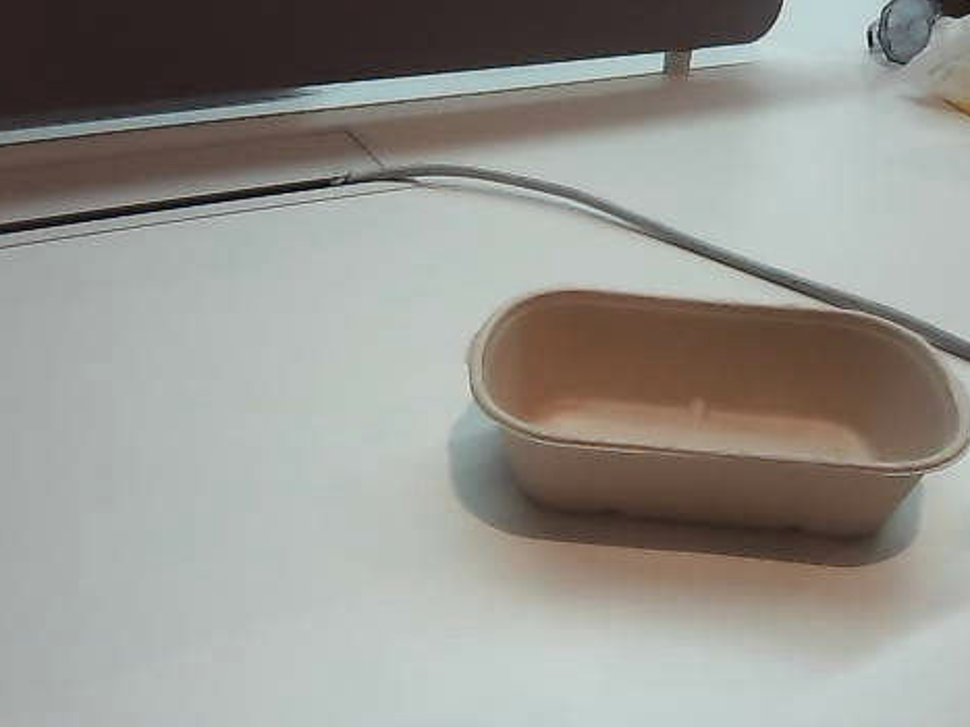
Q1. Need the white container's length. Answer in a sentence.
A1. I make the white container about 0.180 m.

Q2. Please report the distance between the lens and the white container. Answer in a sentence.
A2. The depth is 0.415 m.

